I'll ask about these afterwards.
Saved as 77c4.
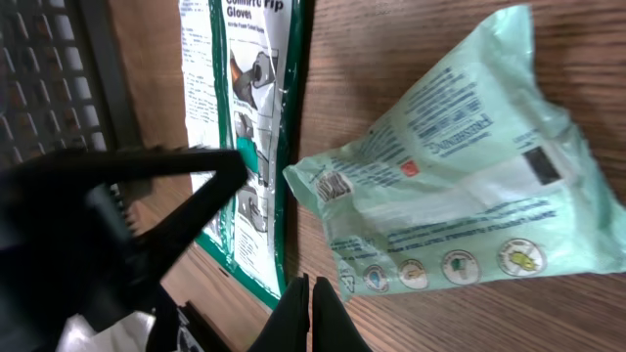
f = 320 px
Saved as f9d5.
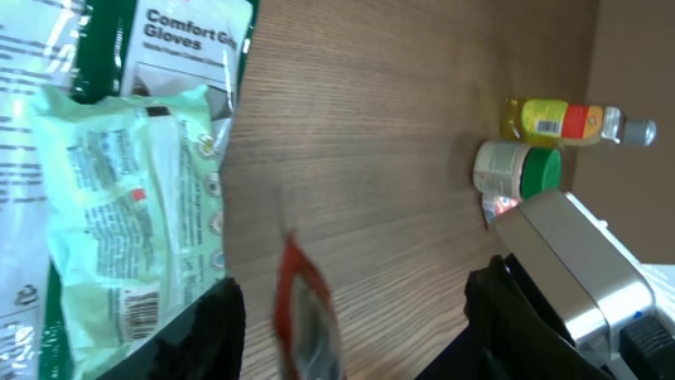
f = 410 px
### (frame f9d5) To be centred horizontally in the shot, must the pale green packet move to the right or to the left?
right

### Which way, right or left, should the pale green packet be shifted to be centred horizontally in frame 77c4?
left

